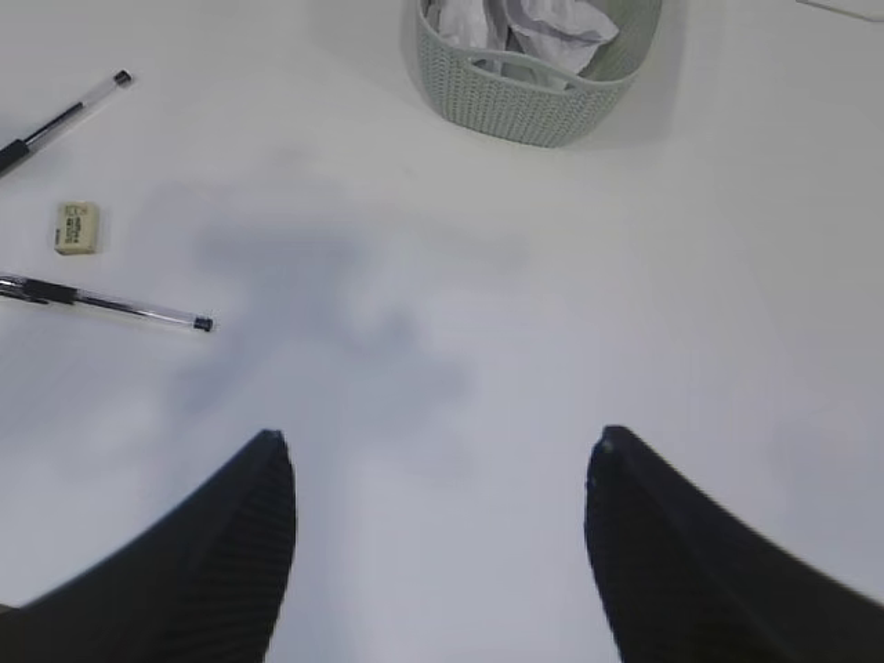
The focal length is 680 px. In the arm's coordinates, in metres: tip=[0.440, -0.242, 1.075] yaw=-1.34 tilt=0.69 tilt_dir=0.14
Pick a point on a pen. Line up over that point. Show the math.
Pen: pixel (22, 289)
Going straight down, the gripper lands at: (391, 477)
Error right in the image: about -0.223 m
Error up in the image: about 0.113 m
Image right, in the arm's axes = (cos(yaw), sin(yaw)) = (cos(-1.34), sin(-1.34)) = (0.229, -0.973)
Image up, in the arm's axes = (-sin(yaw), cos(yaw)) = (0.973, 0.229)
Move = error right * image right + error up * image up = -0.223 * (0.229, -0.973) + 0.113 * (0.973, 0.229) = (0.059, 0.243) m
Target = tip + move = (0.440, -0.242) + (0.059, 0.243) = (0.499, 0.001) m
Distance to move = sqrt(0.059^2 + 0.243^2) = 0.250 m
Already lined up (within 0.02 m)? 0.250 >= 0.02, so no
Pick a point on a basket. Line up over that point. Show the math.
Basket: pixel (479, 100)
Going straight down, the gripper lands at: (391, 477)
Error right in the image: about 0.054 m
Error up in the image: about 0.240 m
Image right, in the arm's axes = (cos(yaw), sin(yaw)) = (cos(-1.34), sin(-1.34)) = (0.229, -0.973)
Image up, in the arm's axes = (-sin(yaw), cos(yaw)) = (0.973, 0.229)
Move = error right * image right + error up * image up = 0.054 * (0.229, -0.973) + 0.240 * (0.973, 0.229) = (0.246, 0.002) m
Target = tip + move = (0.440, -0.242) + (0.246, 0.002) = (0.686, -0.240) m
Distance to move = sqrt(0.246^2 + 0.002^2) = 0.246 m
Already lined up (within 0.02 m)? 0.246 >= 0.02, so no
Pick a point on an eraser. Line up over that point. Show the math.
Eraser: pixel (78, 217)
Going straight down, the gripper lands at: (391, 477)
Error right in the image: about -0.198 m
Error up in the image: about 0.160 m
Image right, in the arm's axes = (cos(yaw), sin(yaw)) = (cos(-1.34), sin(-1.34)) = (0.229, -0.973)
Image up, in the arm's axes = (-sin(yaw), cos(yaw)) = (0.973, 0.229)
Move = error right * image right + error up * image up = -0.198 * (0.229, -0.973) + 0.160 * (0.973, 0.229) = (0.110, 0.229) m
Target = tip + move = (0.440, -0.242) + (0.110, 0.229) = (0.550, -0.013) m
Distance to move = sqrt(0.110^2 + 0.229^2) = 0.254 m
Already lined up (within 0.02 m)? 0.254 >= 0.02, so no
